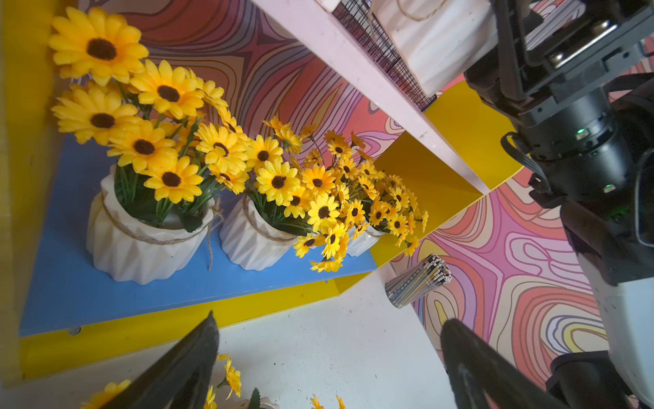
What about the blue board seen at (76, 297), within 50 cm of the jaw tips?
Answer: yes
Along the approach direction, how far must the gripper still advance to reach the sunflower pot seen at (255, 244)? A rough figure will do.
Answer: I'd say 16 cm.
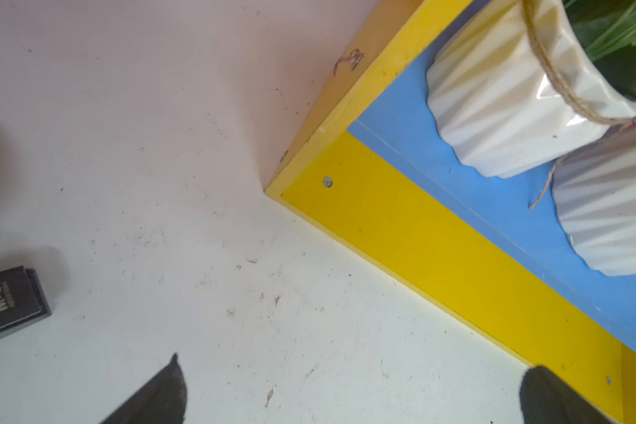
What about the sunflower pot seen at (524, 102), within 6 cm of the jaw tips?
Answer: no
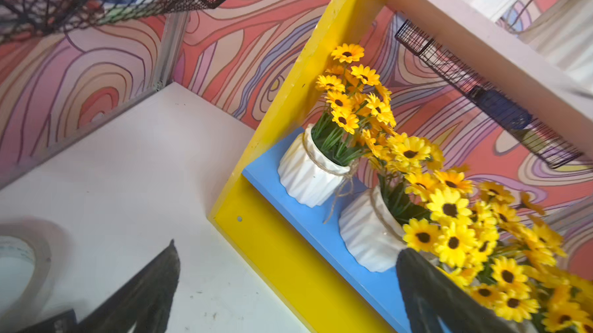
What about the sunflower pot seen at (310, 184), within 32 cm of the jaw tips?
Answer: yes
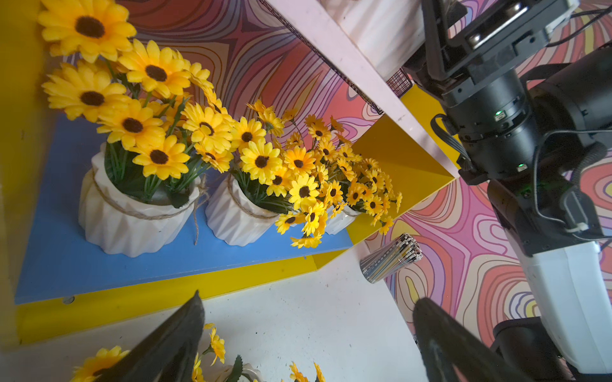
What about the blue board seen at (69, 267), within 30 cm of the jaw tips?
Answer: yes
